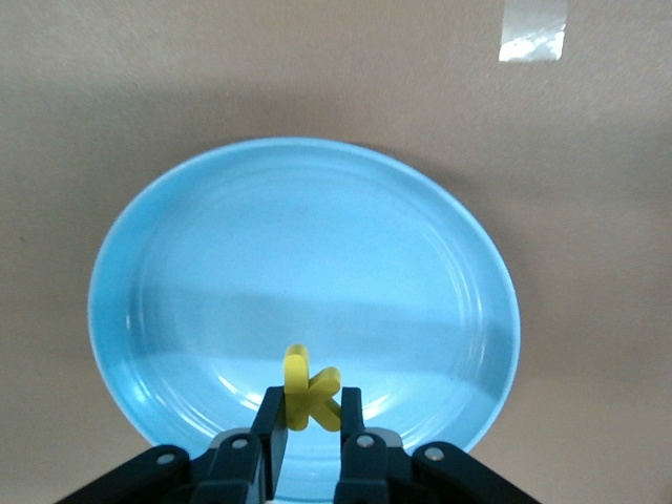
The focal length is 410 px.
**Give me the depth of point (29, 400).**
roughly 23.7 centimetres

**Need depth of the blue plate at (315, 263) from the camera.**
roughly 18.9 centimetres

**If you measured straight from point (98, 53) to point (125, 139) with a ruler, what would you get?**
roughly 3.5 centimetres

**What depth would a depth sensor at the camera report for point (125, 139)?**
roughly 17.8 centimetres

**What's the distance from my viewpoint to point (302, 104)?**
roughly 16.9 centimetres

**Would you say point (618, 79) sits under 8 centimetres away from the camera?**
nope

**What's the distance from my viewpoint to point (98, 53)?**
roughly 16.6 centimetres

**Distance of point (270, 159) from the lens?**
roughly 16.3 centimetres

